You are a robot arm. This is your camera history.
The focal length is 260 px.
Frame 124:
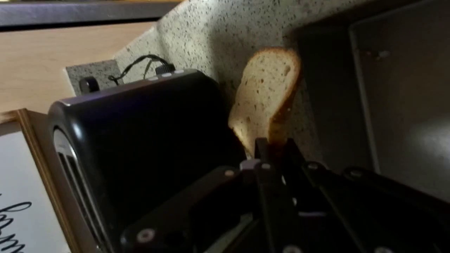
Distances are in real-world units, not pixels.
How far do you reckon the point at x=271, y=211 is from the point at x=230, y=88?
25.8cm

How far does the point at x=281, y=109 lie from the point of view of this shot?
15.2cm

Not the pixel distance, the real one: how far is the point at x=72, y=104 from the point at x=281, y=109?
20.9cm

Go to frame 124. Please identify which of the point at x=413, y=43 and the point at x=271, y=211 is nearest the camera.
the point at x=271, y=211

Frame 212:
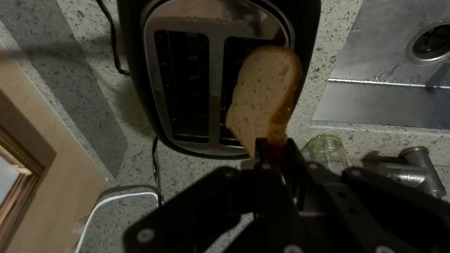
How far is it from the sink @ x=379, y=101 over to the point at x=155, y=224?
68.3cm

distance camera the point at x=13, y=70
34.6cm

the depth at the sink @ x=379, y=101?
63.3cm

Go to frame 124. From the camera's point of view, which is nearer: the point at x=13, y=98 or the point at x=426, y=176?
the point at x=426, y=176

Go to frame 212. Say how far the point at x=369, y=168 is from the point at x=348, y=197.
64.9cm

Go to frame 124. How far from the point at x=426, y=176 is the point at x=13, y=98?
67.3cm

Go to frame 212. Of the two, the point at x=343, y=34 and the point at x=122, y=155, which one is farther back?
the point at x=122, y=155

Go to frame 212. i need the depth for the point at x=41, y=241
43.0cm

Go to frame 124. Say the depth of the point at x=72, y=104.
25.2cm

